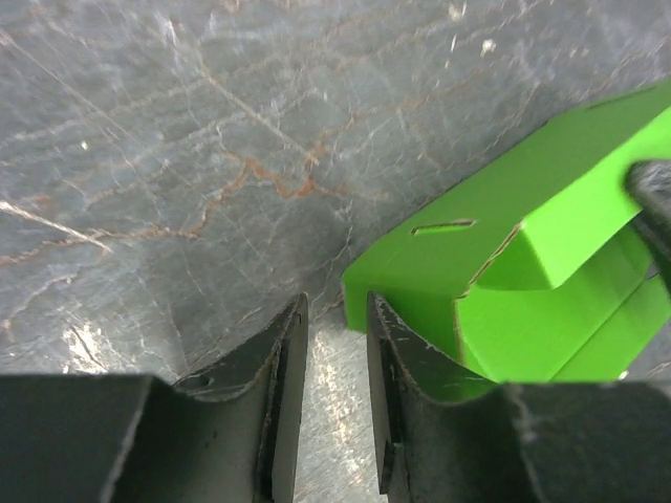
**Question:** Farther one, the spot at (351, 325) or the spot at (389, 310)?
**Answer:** The spot at (351, 325)

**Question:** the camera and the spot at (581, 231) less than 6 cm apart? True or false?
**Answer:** False

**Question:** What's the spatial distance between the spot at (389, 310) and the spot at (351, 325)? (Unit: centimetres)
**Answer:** 5.1 cm

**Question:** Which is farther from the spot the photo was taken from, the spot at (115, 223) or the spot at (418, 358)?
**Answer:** The spot at (115, 223)

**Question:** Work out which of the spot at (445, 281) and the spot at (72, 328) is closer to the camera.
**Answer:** The spot at (445, 281)

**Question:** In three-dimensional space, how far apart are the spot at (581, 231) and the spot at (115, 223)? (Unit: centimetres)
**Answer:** 15.8 cm

